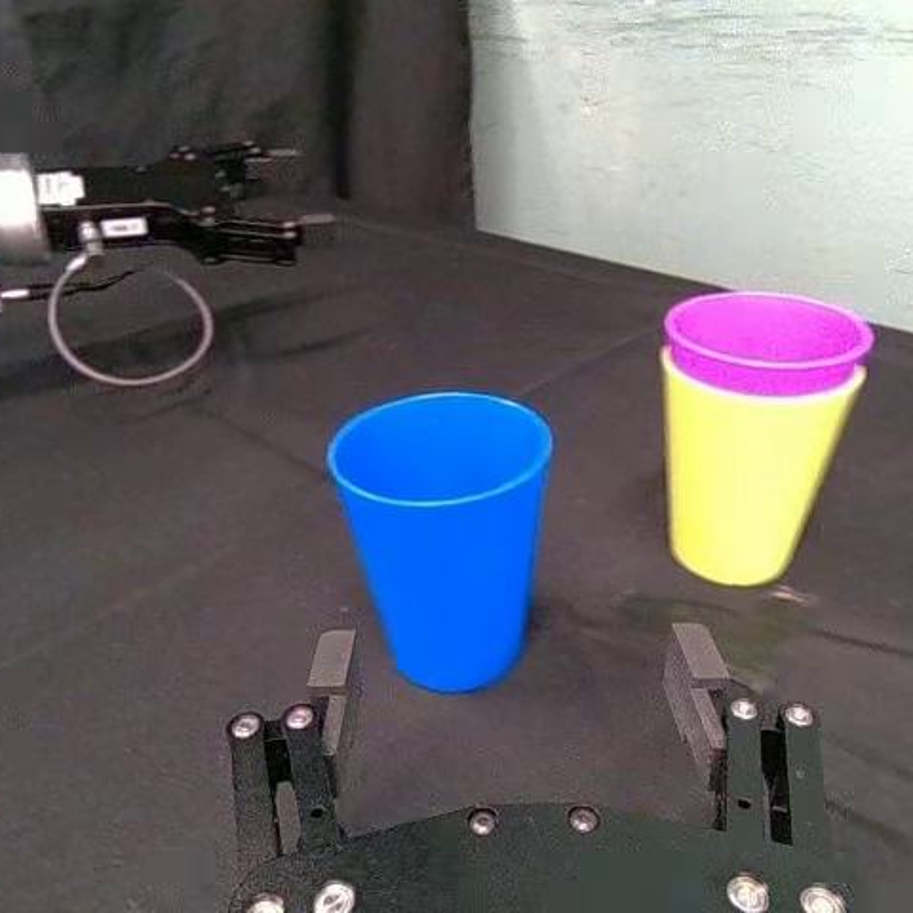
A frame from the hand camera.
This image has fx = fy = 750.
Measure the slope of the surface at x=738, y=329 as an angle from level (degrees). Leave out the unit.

79

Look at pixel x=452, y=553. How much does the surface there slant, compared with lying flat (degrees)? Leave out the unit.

83

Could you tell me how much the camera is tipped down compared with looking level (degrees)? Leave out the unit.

31

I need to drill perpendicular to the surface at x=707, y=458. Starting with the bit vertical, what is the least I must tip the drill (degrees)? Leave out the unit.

83

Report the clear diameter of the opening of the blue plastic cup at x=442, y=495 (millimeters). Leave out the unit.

61

